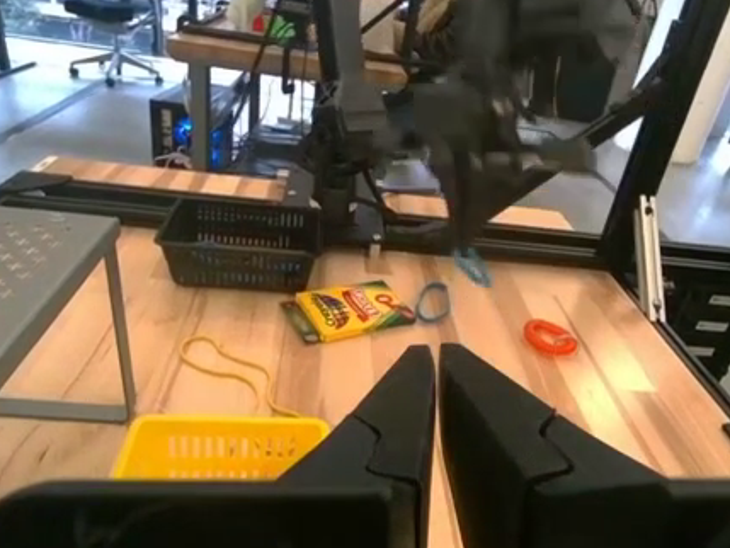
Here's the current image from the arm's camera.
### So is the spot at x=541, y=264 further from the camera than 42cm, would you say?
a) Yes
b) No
a) Yes

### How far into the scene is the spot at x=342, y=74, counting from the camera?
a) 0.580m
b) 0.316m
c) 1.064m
a) 0.580m

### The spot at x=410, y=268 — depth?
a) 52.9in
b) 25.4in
b) 25.4in

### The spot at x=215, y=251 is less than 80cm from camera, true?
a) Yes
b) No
a) Yes

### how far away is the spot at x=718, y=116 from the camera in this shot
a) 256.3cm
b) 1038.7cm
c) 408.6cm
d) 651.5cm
c) 408.6cm

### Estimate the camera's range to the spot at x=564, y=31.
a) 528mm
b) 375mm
b) 375mm

